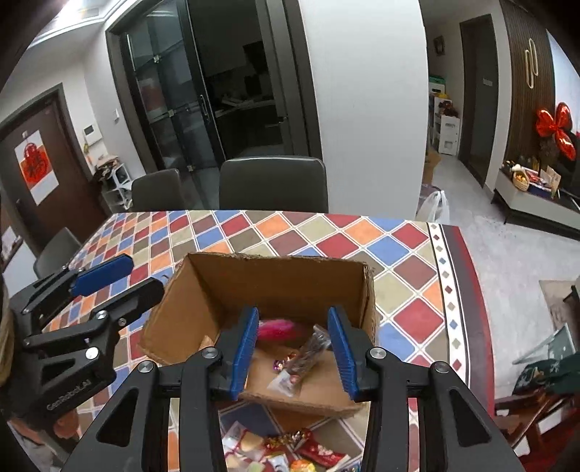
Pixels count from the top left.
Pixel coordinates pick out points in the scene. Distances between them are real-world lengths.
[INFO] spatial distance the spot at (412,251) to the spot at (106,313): 479 millimeters
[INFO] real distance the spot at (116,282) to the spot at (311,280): 573 millimeters
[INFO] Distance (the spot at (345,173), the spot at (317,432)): 1256 millimeters
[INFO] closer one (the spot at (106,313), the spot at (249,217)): the spot at (106,313)
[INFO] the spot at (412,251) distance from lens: 415 millimeters
